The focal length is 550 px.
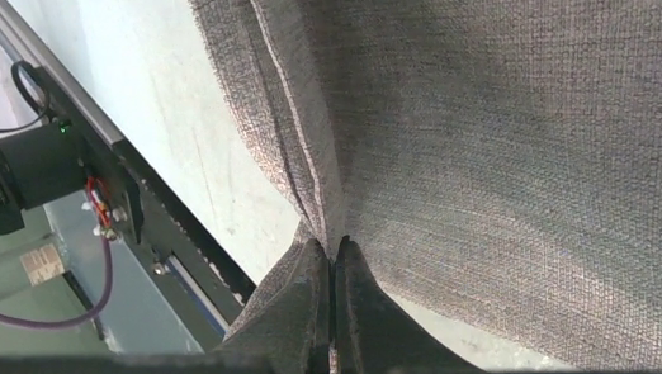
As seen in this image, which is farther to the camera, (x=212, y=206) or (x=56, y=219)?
(x=56, y=219)

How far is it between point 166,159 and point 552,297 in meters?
0.264

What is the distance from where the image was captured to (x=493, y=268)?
161mm

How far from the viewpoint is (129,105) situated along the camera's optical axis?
364 millimetres

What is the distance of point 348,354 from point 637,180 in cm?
7.5

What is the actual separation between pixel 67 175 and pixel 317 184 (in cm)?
38.8

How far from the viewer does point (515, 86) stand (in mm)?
128

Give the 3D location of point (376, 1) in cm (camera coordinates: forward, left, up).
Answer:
(15.3, -1.3, 5.2)

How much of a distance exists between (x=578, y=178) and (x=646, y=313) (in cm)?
3.7

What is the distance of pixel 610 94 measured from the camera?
11.2 cm

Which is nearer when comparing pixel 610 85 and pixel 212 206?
pixel 610 85

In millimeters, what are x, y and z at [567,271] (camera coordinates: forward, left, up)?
(141, -62, -22)

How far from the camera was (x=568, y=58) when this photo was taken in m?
0.116

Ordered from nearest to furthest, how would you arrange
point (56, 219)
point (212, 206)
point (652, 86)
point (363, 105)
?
point (652, 86)
point (363, 105)
point (212, 206)
point (56, 219)

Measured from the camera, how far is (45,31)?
1.504 feet

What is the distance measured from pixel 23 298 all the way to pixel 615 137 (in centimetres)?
92.0

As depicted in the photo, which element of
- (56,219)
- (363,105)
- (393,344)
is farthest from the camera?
(56,219)

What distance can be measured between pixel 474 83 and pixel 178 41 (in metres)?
0.178

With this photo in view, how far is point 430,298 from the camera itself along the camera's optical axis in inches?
7.42

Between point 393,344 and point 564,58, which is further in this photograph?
point 564,58

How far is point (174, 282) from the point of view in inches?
16.75

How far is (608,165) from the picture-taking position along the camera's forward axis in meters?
0.116

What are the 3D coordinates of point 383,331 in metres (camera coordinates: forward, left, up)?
(0.084, -0.008, -0.022)
